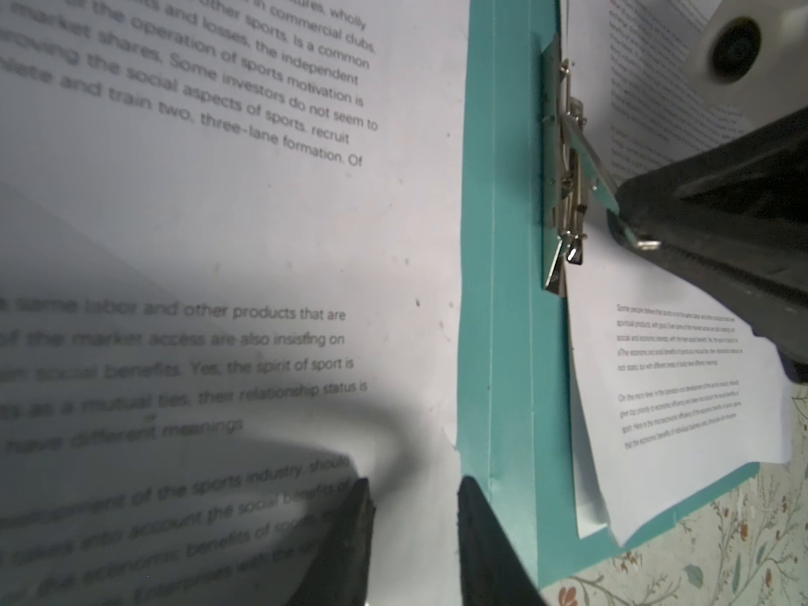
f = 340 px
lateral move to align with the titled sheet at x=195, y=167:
Left by 5.1 centimeters.
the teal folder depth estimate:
12.7 centimeters.
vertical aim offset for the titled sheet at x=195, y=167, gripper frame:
Up by 7.9 centimeters.
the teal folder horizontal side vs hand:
Right.
